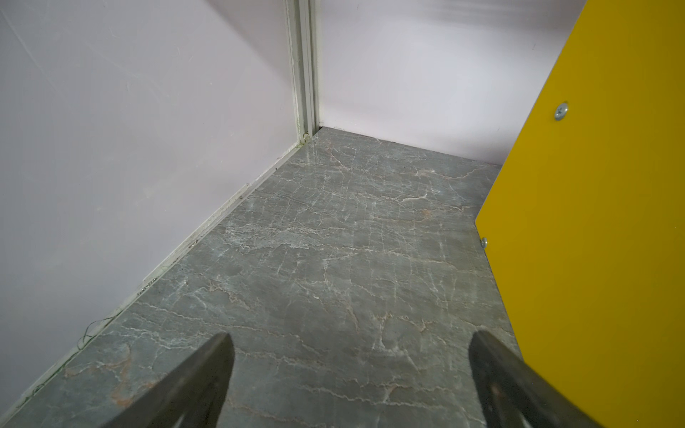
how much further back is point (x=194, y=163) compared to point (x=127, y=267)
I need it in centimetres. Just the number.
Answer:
4.7
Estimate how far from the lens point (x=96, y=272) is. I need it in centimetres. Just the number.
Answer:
21.9
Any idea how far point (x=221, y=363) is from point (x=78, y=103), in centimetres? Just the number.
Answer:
22.9
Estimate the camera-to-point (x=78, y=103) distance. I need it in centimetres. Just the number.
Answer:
18.5
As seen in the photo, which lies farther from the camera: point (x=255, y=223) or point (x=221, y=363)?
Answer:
point (x=255, y=223)
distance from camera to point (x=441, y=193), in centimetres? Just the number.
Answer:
32.7
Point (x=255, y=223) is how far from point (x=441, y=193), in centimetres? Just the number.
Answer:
24.1
